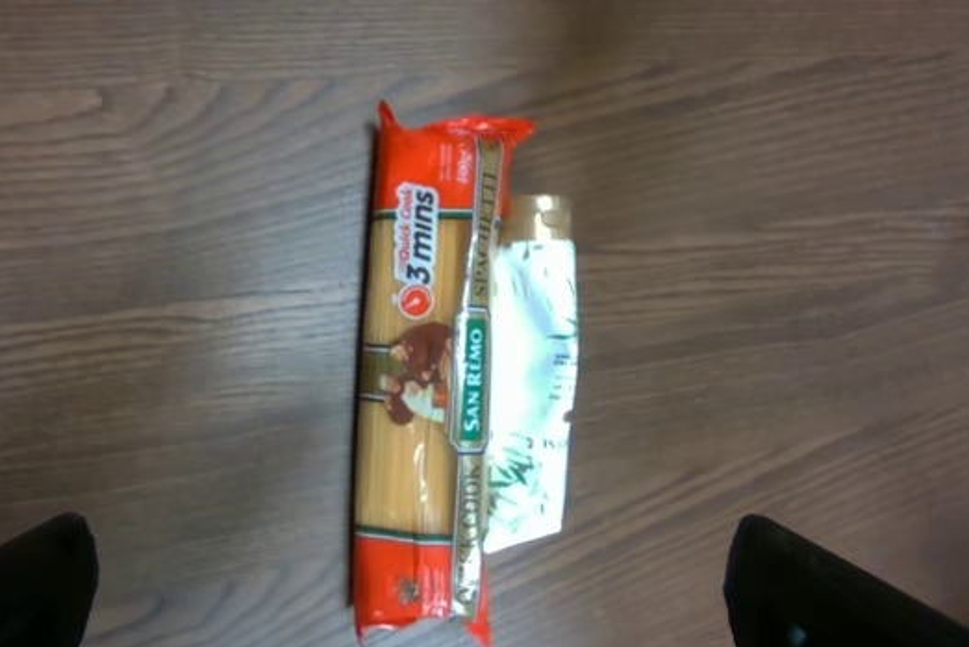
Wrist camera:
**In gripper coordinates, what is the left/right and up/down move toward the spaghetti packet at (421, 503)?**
It's 1.2 centimetres right and 15.9 centimetres down in the gripper's frame.

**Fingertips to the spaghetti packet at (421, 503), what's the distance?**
My estimate: 24.8 centimetres.

